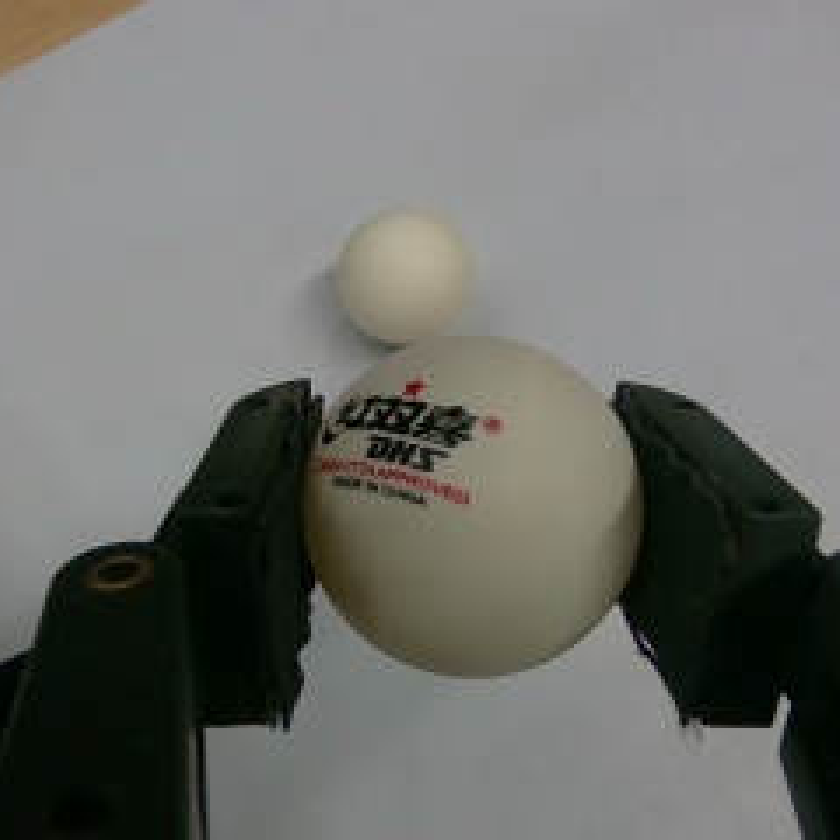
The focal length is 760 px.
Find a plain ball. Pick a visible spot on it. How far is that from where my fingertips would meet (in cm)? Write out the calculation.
Where the fingertips would meet: at (456, 470), depth ~ 11.4 cm
Plain ball: at (404, 274), depth ~ 21.1 cm
Forward = object depth - fingertip depth = 21.1 - 11.4 = 9.7 cm
Right of the fingertips ~ -0.6 cm
Down from the fingertips ~ -4.8 cm
Total distance = sqrt(forward**2 + right**2 + down**2) = sqrt(9.7**2 + (-0.6)**2 + (-4.8)**2) = 10.8 cm
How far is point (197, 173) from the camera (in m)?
0.269
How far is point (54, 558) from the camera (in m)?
0.213
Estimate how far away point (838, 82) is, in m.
0.287
